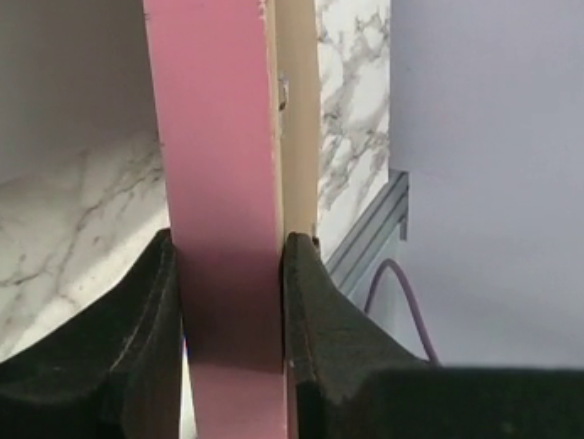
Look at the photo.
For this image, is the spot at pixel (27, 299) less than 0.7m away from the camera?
Yes.
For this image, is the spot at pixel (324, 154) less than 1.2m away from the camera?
Yes.
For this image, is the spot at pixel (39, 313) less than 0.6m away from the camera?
Yes.
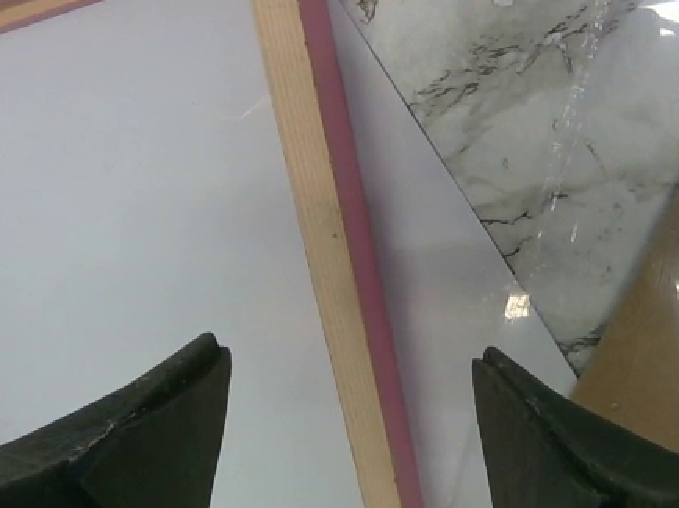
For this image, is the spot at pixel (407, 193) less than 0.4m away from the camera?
Yes.
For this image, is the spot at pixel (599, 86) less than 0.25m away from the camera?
Yes.
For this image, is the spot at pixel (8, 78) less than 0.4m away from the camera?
Yes.
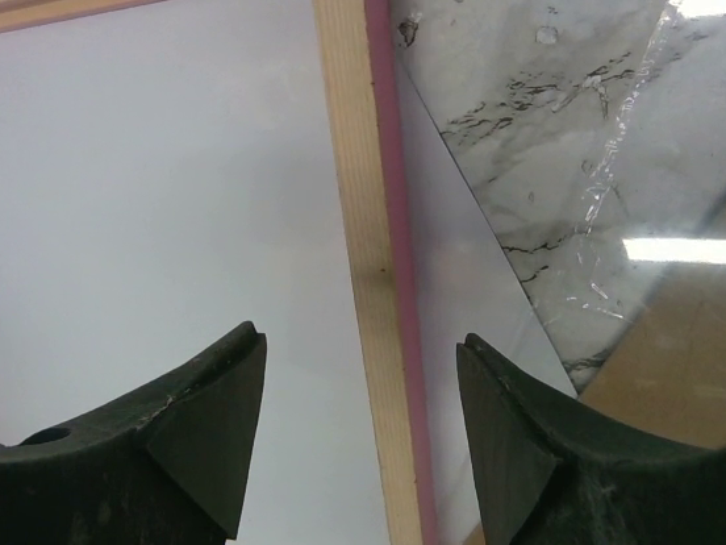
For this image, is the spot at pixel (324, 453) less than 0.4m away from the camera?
Yes.
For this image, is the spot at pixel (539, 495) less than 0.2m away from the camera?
Yes.
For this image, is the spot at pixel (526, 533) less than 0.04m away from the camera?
No.
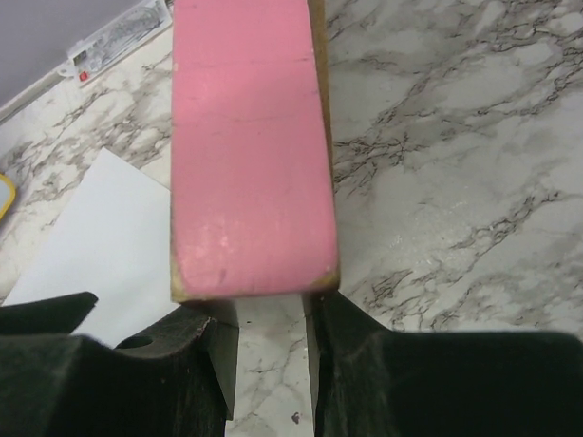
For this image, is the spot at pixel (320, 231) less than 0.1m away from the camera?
Yes.
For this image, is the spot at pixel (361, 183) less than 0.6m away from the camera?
Yes.
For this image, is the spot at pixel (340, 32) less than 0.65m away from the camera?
Yes.
